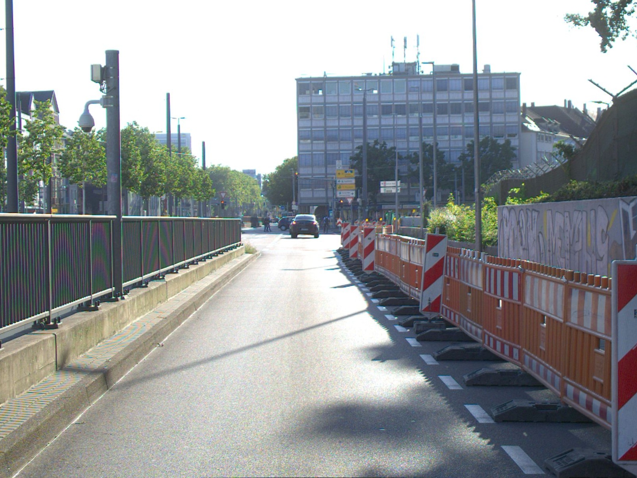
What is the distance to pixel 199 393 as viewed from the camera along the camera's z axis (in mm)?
11511

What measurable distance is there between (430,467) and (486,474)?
15.3 inches

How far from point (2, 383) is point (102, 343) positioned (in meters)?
4.34

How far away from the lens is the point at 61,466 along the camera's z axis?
323 inches

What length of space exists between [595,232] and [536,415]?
12.6m

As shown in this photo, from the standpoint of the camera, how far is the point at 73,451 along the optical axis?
28.4 ft

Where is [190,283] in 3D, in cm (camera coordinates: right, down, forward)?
(-221, 75, 2351)

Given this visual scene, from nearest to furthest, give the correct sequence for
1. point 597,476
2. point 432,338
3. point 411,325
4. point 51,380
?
point 597,476 → point 51,380 → point 432,338 → point 411,325

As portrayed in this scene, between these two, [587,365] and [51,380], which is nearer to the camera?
[587,365]

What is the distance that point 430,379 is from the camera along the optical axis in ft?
42.0

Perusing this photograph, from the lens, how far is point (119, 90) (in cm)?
1675

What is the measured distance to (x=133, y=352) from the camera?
13446 millimetres

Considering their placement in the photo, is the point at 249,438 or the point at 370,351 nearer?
the point at 249,438

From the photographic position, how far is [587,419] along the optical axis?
393 inches

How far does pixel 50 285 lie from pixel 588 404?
4890mm

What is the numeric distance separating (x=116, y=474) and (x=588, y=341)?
12.1 feet

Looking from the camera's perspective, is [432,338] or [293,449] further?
[432,338]

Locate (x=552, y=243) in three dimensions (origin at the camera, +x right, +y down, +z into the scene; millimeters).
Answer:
(4485, 79, 26178)

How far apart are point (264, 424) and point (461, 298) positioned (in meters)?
8.05

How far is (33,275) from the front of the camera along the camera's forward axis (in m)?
11.2

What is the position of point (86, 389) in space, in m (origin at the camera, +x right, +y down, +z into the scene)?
(-1.80, 1.16, 10.57)

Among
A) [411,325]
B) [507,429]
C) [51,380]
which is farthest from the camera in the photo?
[411,325]

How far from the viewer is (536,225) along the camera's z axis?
28167 millimetres
